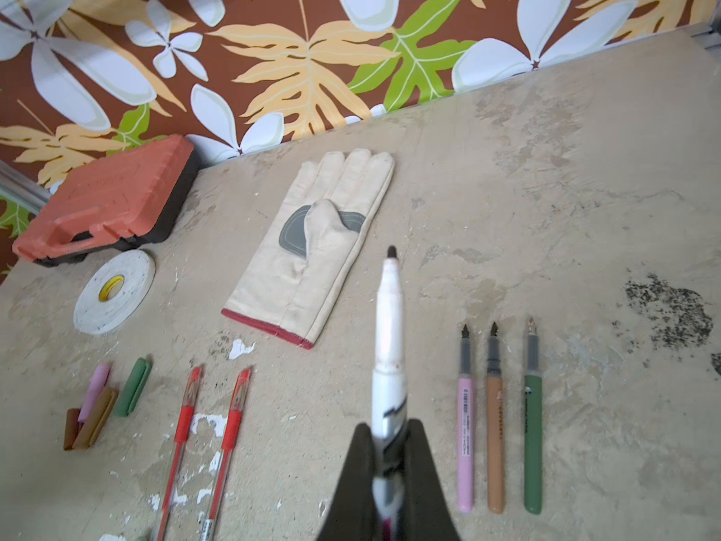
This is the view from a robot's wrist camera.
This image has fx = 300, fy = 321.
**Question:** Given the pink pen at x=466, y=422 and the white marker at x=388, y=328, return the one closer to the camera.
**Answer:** the white marker

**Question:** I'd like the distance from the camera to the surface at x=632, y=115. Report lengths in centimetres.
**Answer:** 30.6 centimetres

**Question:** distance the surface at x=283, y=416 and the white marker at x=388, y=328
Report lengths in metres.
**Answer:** 0.237 metres

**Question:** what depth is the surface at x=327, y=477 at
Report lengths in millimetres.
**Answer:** 242 millimetres

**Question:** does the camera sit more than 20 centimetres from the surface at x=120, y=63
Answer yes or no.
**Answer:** yes

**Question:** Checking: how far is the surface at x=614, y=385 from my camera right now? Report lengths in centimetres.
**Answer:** 20.4 centimetres

